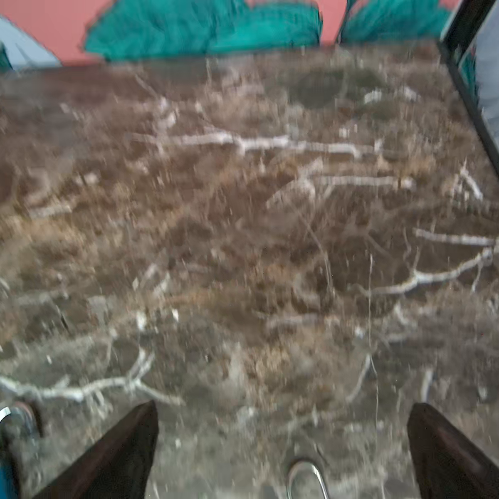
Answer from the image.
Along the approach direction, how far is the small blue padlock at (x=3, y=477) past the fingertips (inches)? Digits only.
2.2
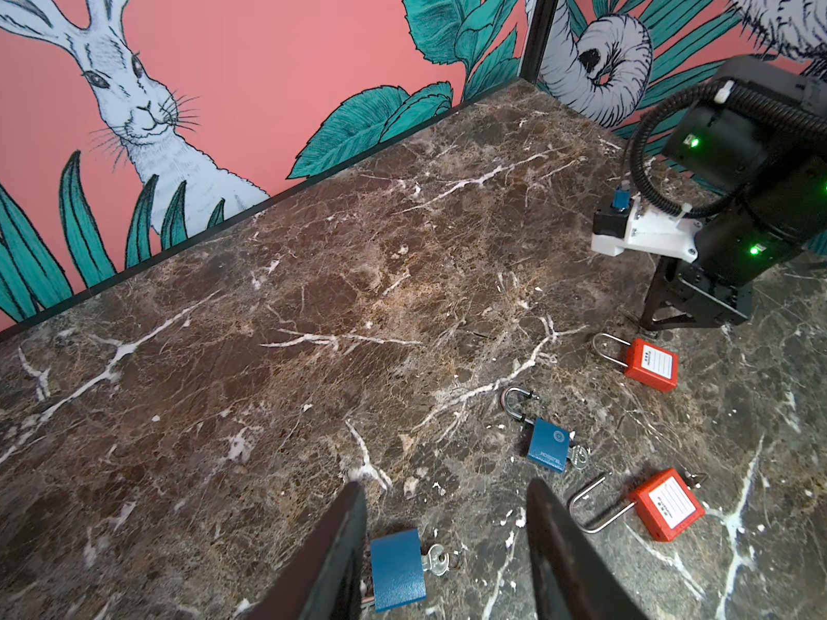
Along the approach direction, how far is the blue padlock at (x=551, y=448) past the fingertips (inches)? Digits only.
6.6
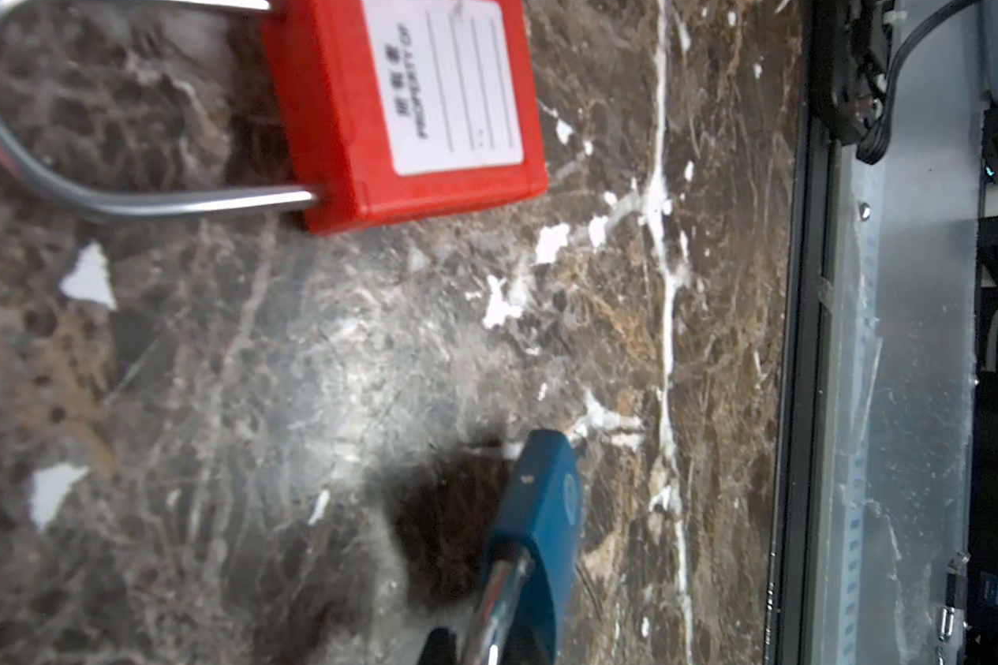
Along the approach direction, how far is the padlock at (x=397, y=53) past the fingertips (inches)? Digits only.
1.4
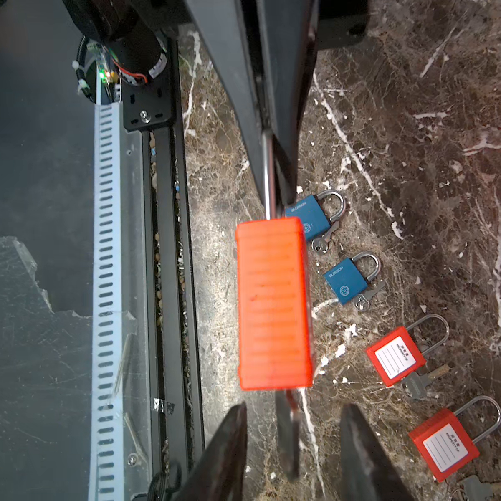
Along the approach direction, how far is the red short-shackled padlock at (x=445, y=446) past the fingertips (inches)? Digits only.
3.8
